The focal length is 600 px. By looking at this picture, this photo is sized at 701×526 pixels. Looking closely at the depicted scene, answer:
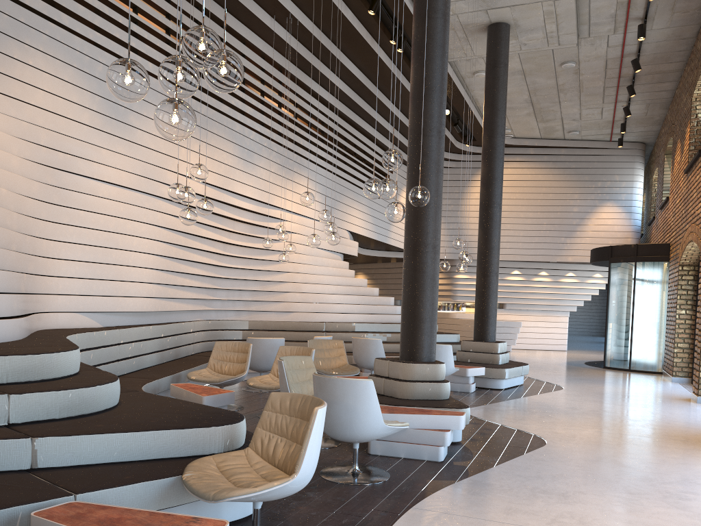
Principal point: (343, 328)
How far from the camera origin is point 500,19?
989 centimetres

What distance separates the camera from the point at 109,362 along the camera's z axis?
6.48m

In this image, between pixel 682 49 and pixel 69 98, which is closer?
pixel 69 98

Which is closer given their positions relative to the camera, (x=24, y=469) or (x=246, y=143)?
(x=24, y=469)

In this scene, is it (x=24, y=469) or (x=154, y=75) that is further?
(x=154, y=75)

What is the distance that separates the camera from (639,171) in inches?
677

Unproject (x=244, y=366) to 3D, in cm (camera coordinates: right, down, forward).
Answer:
(-116, 45, 706)

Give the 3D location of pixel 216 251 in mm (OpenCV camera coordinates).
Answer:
(-1954, -1191, 9301)

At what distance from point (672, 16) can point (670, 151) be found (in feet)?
17.7

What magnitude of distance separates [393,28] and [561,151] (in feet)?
29.1

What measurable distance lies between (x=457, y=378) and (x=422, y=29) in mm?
4978

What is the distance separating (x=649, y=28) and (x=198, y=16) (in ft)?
24.8

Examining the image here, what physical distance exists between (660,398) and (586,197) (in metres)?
9.84

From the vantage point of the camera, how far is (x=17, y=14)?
5568 millimetres

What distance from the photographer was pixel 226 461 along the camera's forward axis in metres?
3.29

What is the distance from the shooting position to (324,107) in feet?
39.4

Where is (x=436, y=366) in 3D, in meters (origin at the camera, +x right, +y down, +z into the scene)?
(0.92, 0.37, 5.97)

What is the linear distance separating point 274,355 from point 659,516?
5.51m

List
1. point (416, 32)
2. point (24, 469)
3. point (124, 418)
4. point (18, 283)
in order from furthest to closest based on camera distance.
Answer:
1. point (416, 32)
2. point (18, 283)
3. point (124, 418)
4. point (24, 469)

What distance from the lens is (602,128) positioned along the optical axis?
16001 millimetres

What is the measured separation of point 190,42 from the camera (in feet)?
8.19

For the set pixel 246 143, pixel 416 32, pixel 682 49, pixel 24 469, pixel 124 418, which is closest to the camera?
pixel 24 469

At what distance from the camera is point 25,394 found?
329 cm
